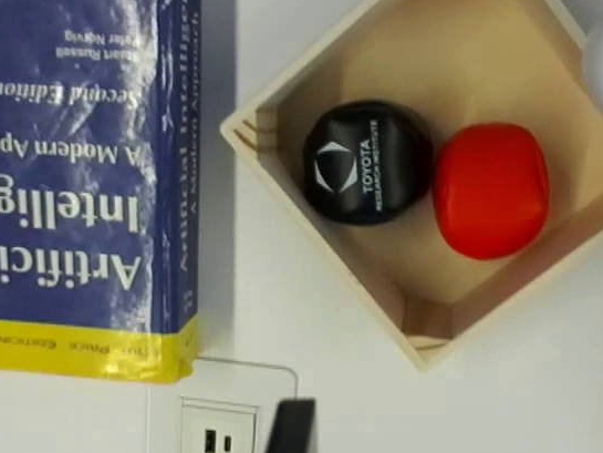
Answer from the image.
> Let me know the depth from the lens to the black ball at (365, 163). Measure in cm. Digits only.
31.6
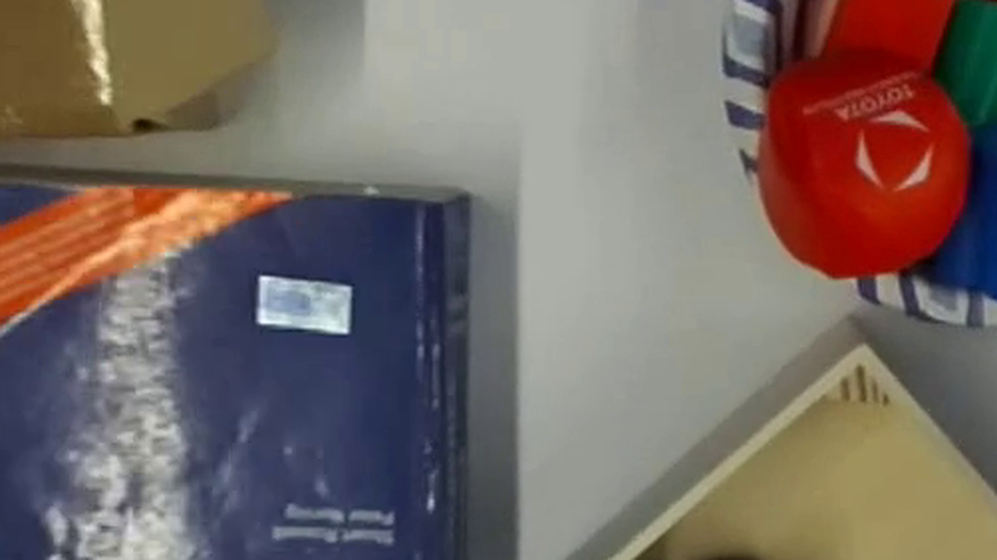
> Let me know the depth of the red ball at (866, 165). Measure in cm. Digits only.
36.8
